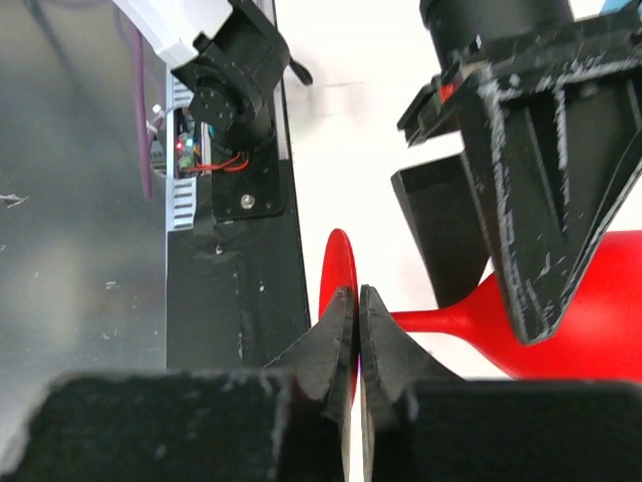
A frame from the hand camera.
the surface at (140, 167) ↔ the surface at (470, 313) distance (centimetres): 39.5
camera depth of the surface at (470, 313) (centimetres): 17.5
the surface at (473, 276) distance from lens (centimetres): 21.5
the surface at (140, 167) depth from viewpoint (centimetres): 46.5
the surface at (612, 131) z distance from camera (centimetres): 13.8
